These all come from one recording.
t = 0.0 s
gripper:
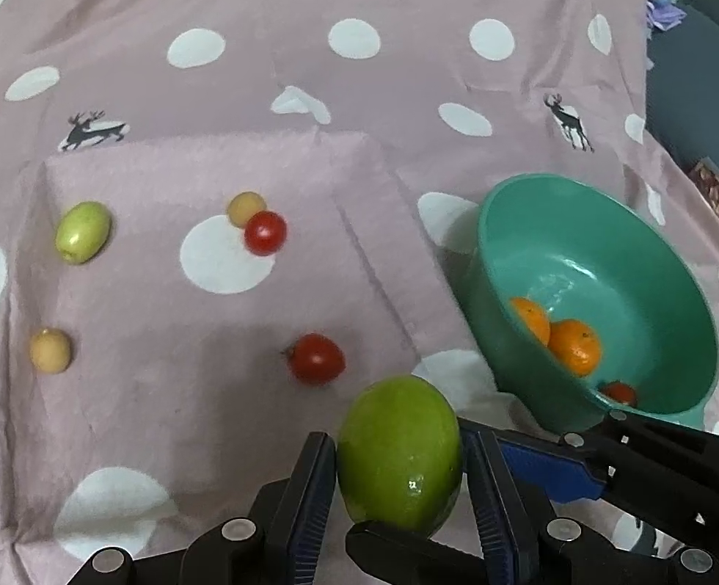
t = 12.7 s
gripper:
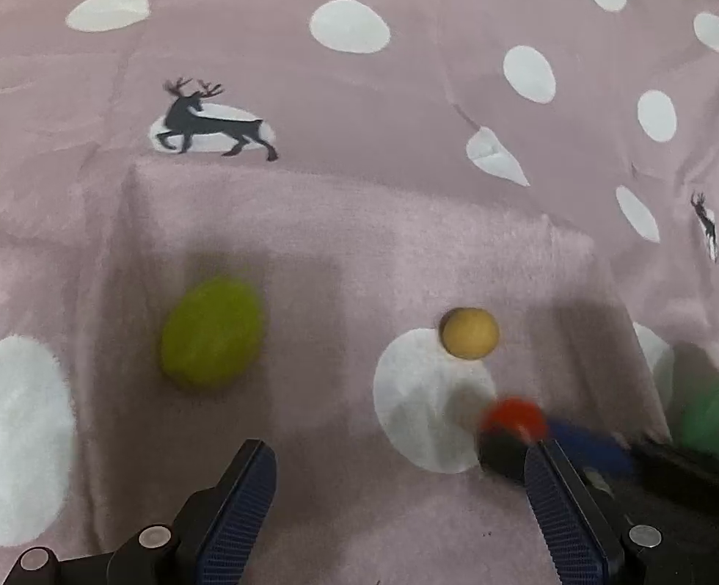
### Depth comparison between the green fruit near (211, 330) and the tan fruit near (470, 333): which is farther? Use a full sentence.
Ranking the green fruit near (211, 330) and the tan fruit near (470, 333) by depth, the farther comes out as the tan fruit.

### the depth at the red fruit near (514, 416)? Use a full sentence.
The estimated depth of the red fruit near (514, 416) from the camera is 16.6 centimetres.

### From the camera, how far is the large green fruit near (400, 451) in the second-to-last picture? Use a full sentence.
The range from the camera to the large green fruit near (400, 451) in the second-to-last picture is 10.7 centimetres.

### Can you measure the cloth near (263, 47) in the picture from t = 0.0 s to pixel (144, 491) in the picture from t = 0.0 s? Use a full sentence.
Measured point to point, the cloth near (263, 47) in the picture from t = 0.0 s and pixel (144, 491) in the picture from t = 0.0 s are 48.0 centimetres apart.

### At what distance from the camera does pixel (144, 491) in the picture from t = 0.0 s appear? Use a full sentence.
Pixel (144, 491) in the picture from t = 0.0 s appears at a camera distance of 20.0 centimetres.

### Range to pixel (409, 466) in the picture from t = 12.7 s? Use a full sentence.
In camera coordinates, pixel (409, 466) in the picture from t = 12.7 s has a depth of 18.3 centimetres.

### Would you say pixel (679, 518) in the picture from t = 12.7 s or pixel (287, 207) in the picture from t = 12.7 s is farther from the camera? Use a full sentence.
Checking pixel (679, 518) in the picture from t = 12.7 s against pixel (287, 207) in the picture from t = 12.7 s, the farther from the camera turns out to be pixel (287, 207) in the picture from t = 12.7 s.

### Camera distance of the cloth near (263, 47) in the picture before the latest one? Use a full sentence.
The cloth near (263, 47) in the picture before the latest one appears at a camera distance of 47.6 centimetres.

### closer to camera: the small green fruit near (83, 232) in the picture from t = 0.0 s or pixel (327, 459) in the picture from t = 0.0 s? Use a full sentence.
Of the small green fruit near (83, 232) in the picture from t = 0.0 s and pixel (327, 459) in the picture from t = 0.0 s, the shallower in depth is pixel (327, 459) in the picture from t = 0.0 s.

